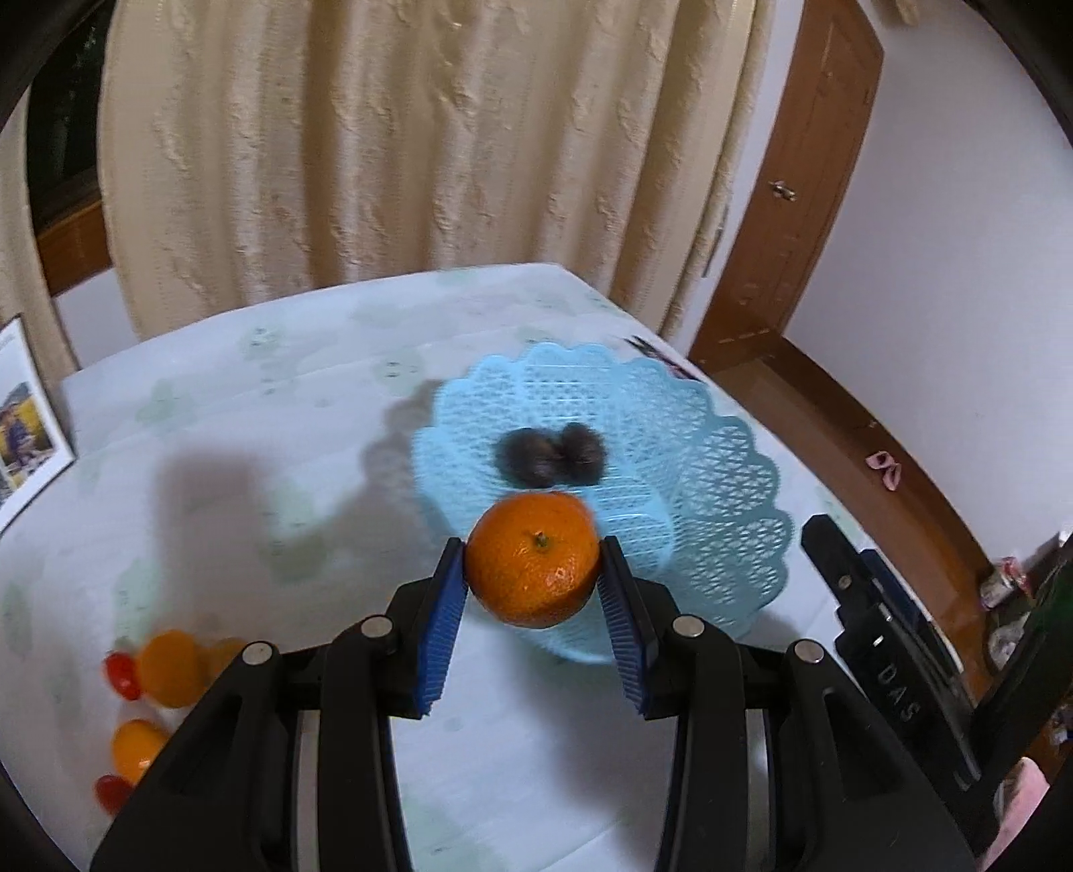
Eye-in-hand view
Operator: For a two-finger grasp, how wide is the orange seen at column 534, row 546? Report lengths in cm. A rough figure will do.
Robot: 4 centimetres
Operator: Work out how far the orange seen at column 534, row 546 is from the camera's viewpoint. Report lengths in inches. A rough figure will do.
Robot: 4 inches
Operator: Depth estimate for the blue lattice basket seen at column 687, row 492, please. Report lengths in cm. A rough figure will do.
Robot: 26 centimetres
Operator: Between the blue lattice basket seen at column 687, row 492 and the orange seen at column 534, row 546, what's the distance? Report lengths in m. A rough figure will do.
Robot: 0.19 metres
